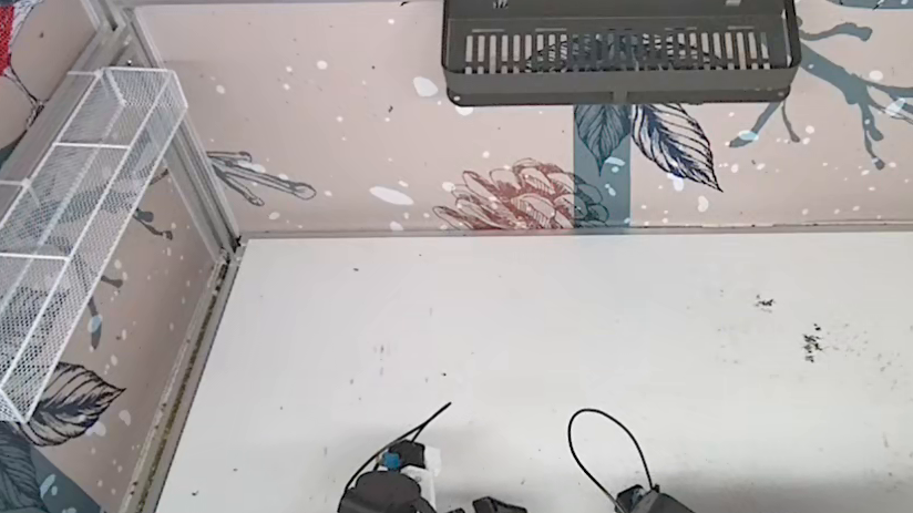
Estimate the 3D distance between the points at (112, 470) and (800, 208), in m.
1.041
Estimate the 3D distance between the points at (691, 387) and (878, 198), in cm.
45.5
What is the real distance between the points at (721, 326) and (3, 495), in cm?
86.4
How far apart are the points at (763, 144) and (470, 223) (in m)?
0.471
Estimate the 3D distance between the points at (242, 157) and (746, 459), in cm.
84.1
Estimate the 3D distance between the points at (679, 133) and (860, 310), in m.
0.365
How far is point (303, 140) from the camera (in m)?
1.169
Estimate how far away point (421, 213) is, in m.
1.282
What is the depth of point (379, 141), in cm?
117.3
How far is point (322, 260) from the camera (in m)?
1.243
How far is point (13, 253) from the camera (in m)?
0.777
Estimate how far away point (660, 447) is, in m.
1.006
